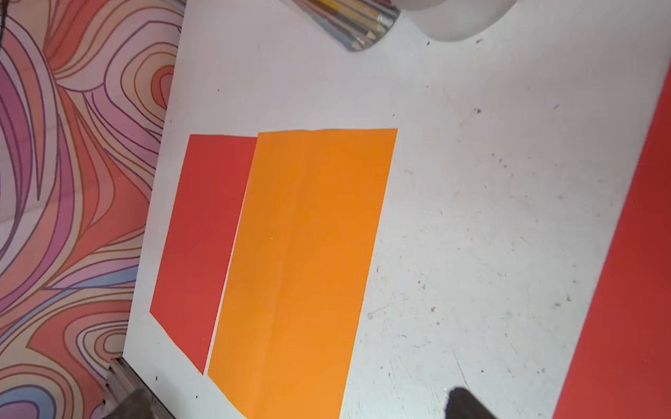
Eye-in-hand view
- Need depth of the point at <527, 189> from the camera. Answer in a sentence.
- The point at <527, 189> sits 24.1 centimeters from the camera.
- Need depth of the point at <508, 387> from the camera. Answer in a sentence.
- The point at <508, 387> sits 23.0 centimeters from the camera.
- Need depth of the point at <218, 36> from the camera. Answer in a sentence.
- The point at <218, 36> sits 58.7 centimeters from the camera.
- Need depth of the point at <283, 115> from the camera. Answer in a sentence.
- The point at <283, 115> sits 42.7 centimeters from the camera.
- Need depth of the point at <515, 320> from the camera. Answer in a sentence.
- The point at <515, 320> sits 23.3 centimeters from the camera.
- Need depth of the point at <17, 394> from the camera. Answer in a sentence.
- The point at <17, 394> sits 56.6 centimeters from the camera.
